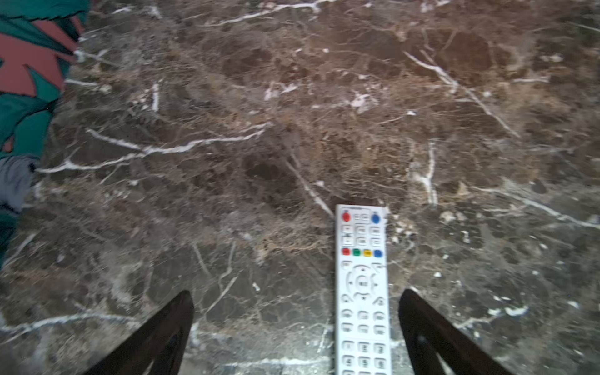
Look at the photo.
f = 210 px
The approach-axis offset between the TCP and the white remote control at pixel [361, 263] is 9.2 centimetres.
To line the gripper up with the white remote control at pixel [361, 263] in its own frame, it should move 7.0 centimetres right and 7.6 centimetres down.
